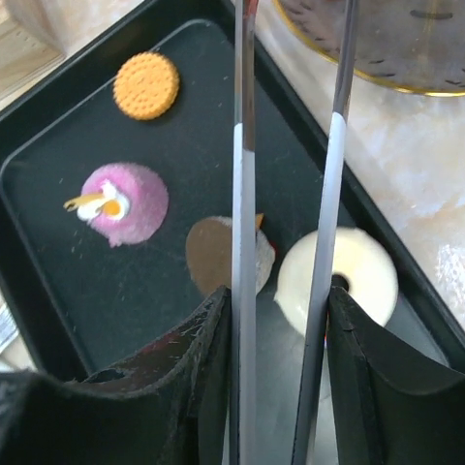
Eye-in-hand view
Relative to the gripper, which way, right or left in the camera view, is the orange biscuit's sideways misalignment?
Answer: left
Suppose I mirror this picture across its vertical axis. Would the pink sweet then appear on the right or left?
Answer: right
